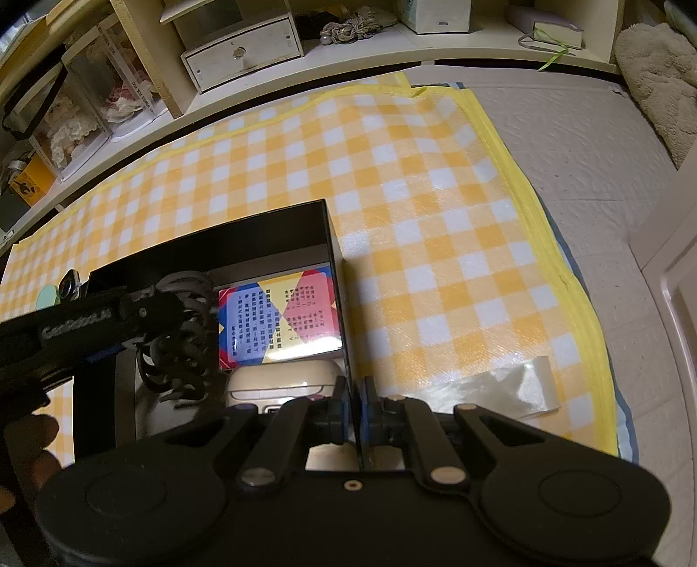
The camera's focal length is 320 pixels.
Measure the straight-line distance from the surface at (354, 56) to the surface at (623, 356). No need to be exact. About 0.45 m apart.
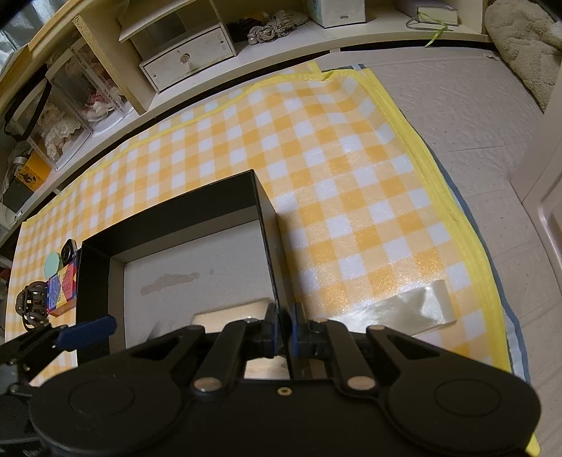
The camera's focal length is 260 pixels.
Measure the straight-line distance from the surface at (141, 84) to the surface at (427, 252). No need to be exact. About 0.52 m apart.
